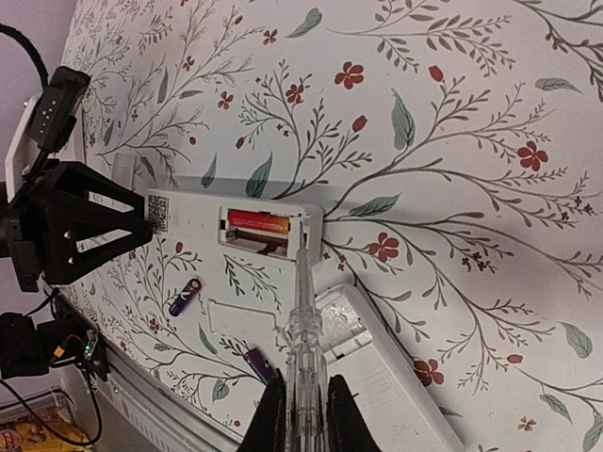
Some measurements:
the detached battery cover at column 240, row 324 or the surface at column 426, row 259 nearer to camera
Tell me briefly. The surface at column 426, row 259, it seems.
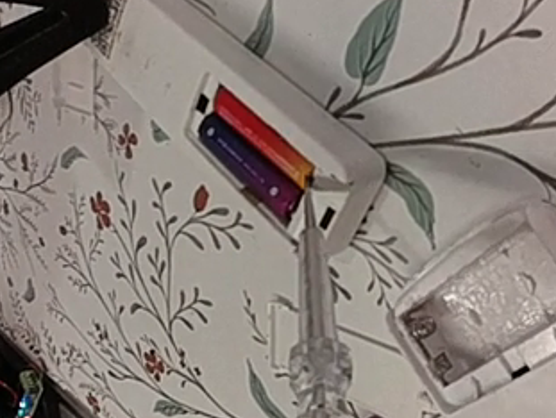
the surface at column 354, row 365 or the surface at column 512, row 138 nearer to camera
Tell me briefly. The surface at column 512, row 138, it seems.
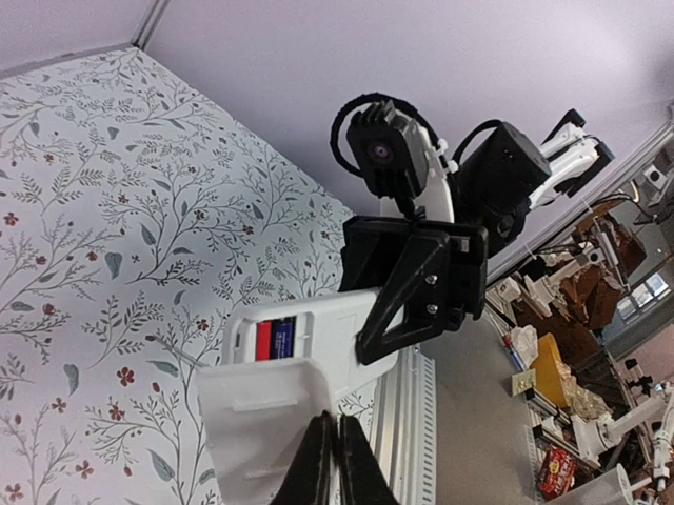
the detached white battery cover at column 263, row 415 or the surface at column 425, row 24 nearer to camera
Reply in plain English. The detached white battery cover at column 263, row 415, it seems.
